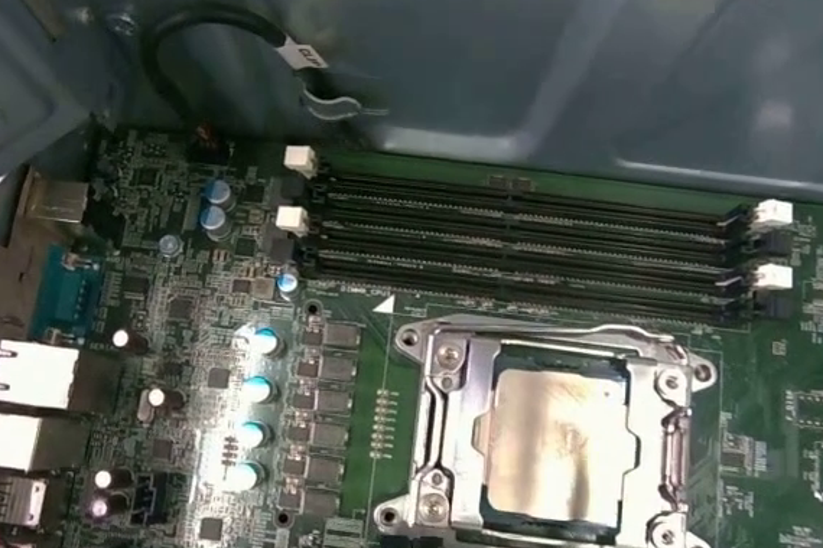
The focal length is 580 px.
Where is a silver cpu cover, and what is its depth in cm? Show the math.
Position in the image: (555, 436)
Edge pixels: (415, 443), (686, 453)
Size in pixels = √((686 - 415)² + (453 - 443)²) = 271 px
Actual size ≈ 8.2 cm
Distance from the camera = focal length · actual size / size in pixels = 580 · 8.2 / 271 = 17.5 cm
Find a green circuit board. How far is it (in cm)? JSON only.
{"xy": [765, 429], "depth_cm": 17.9}
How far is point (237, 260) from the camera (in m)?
0.188
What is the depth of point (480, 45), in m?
0.144
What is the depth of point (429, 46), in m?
0.148
